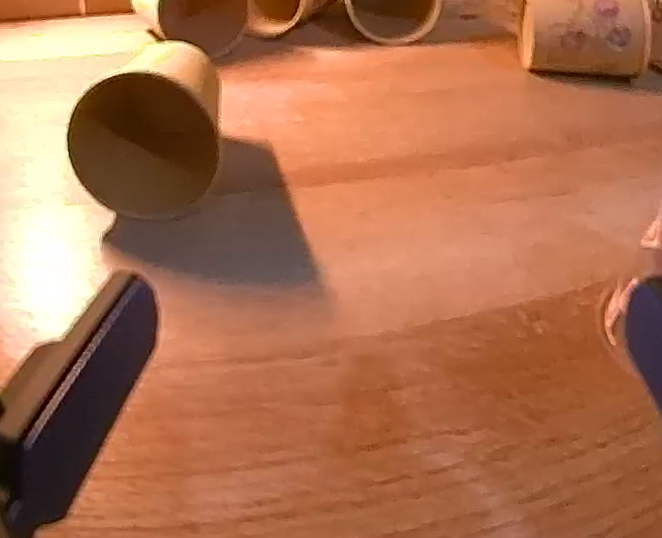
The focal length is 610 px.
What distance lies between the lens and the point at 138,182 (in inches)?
10.63

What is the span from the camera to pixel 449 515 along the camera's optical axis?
0.559 ft

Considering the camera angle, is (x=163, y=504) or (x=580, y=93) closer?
(x=163, y=504)

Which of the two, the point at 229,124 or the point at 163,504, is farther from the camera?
the point at 229,124

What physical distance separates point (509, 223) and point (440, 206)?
3.4 centimetres

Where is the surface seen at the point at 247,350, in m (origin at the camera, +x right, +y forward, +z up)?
(-0.030, 0.216, -0.030)

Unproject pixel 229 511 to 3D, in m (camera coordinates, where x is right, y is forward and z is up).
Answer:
(-0.031, 0.170, -0.074)

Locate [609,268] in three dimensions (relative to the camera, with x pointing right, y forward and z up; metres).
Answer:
(0.121, 0.249, -0.004)

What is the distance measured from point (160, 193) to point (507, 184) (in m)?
0.169

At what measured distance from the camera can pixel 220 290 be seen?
237mm

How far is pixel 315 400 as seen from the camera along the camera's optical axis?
20.2 centimetres

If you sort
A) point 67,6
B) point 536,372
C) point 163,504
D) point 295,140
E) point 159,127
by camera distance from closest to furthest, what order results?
point 163,504
point 536,372
point 159,127
point 295,140
point 67,6

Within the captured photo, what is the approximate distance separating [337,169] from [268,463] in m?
0.163

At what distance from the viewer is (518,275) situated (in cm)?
24.7

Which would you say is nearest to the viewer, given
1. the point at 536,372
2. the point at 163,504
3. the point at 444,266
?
the point at 163,504

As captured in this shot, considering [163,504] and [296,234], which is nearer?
[163,504]

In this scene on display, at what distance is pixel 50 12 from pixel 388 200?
35.3 cm

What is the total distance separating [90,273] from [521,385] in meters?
0.171

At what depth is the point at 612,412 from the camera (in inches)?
7.66

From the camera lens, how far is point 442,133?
1.090 ft

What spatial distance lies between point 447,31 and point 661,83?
0.175m

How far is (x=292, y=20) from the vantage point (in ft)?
1.405

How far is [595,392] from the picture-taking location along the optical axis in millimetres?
202
